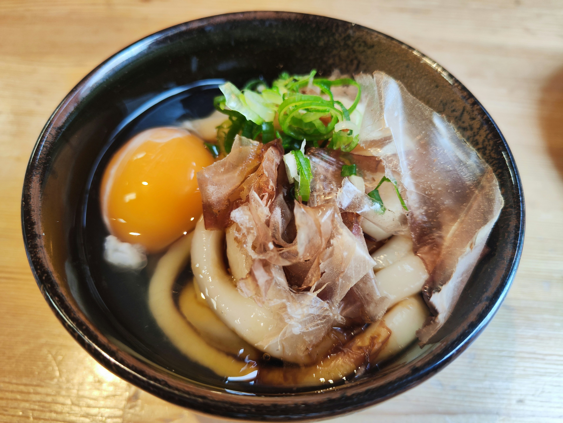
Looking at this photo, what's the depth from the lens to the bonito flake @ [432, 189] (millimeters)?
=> It's roughly 109mm from the lens.
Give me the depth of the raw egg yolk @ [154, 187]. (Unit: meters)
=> I'd say 0.13m.
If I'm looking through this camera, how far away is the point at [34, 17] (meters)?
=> Depth: 0.18m.
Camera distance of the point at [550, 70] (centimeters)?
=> The point at [550, 70] sits about 17cm away.
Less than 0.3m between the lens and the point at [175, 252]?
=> Yes
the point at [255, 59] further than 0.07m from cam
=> Yes
